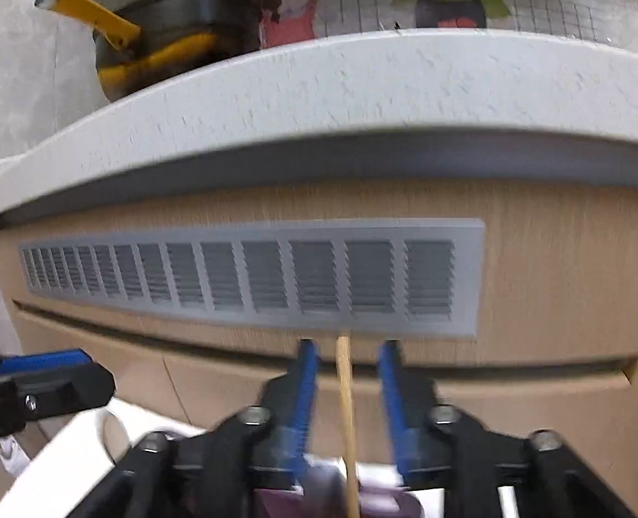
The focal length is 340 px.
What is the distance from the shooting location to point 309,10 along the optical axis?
648 millimetres

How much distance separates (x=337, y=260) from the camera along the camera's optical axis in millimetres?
220

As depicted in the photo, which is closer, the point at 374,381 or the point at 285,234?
the point at 285,234

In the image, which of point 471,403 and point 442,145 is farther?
point 471,403

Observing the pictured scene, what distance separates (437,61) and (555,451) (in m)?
0.168

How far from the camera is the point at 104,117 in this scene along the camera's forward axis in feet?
0.698

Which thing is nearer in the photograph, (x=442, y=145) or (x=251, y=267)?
(x=442, y=145)

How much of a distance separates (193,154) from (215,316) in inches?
5.16

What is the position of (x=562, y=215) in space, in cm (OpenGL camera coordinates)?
(14.6, 2.7, -16.7)

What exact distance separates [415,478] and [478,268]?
0.508ft

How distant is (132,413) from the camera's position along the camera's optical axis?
1.161 ft

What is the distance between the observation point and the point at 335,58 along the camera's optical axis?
6.15 inches

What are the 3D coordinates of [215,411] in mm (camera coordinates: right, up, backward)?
(-110, -158, -319)

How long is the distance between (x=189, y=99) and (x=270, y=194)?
8.3 cm

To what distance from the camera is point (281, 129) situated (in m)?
0.178

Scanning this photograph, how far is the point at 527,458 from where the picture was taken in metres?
0.063

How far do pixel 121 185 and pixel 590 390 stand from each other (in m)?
0.429

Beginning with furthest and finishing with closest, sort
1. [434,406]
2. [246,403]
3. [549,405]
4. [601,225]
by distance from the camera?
[246,403] > [549,405] > [601,225] > [434,406]

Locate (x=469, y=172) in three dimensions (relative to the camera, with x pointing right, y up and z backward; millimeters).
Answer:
(85, 50, -178)

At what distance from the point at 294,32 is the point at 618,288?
2.633ft

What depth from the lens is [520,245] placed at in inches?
7.14

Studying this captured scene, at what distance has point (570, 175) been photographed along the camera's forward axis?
15.7cm

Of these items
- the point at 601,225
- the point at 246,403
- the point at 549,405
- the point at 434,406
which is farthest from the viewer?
the point at 246,403
